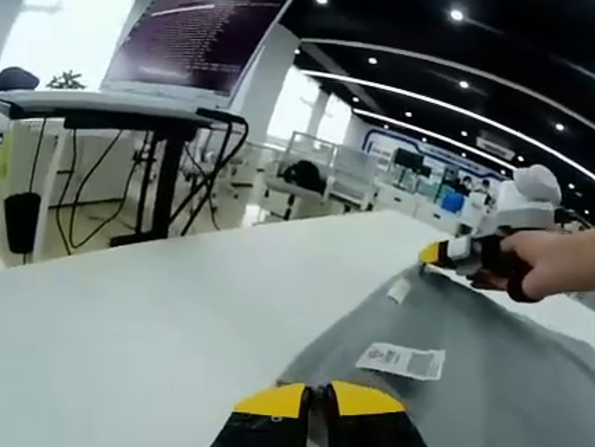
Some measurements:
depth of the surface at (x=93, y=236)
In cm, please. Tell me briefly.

Close to 165 centimetres.

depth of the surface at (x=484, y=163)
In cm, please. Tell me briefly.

Close to 498 centimetres.

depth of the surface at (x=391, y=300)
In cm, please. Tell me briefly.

Close to 26 centimetres.

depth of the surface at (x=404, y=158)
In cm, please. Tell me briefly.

Close to 554 centimetres.

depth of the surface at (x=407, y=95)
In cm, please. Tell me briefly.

Close to 500 centimetres.

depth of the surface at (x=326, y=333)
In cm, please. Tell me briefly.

Close to 18 centimetres.

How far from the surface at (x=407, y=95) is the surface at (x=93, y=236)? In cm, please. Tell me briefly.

Roughly 544 centimetres.

